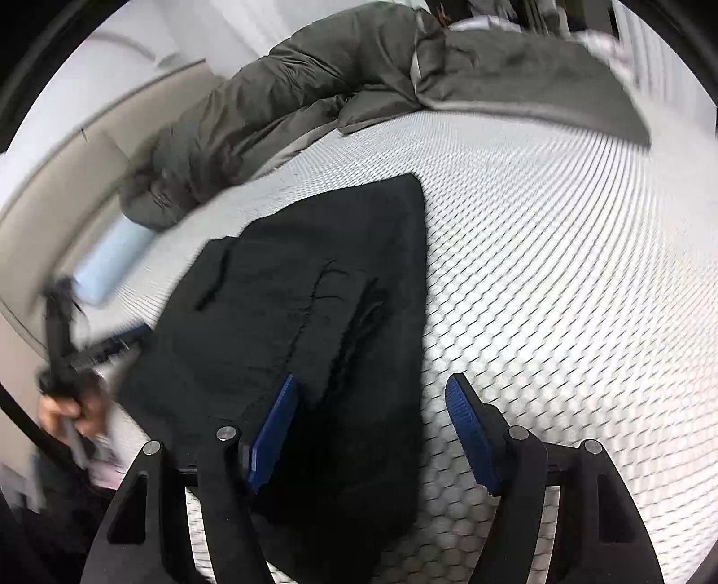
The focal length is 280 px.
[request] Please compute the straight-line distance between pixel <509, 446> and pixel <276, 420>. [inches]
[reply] 2.9 inches
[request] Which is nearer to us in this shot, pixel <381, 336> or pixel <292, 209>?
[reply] Pixel <381, 336>
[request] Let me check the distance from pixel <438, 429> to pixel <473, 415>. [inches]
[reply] 1.6 inches
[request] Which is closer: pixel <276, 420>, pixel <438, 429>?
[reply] Pixel <276, 420>
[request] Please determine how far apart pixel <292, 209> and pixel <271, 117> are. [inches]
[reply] 20.7 inches
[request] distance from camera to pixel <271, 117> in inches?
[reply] 21.5 inches
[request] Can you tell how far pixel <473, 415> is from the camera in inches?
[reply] 3.2 inches
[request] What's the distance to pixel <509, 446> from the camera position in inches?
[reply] 2.6 inches
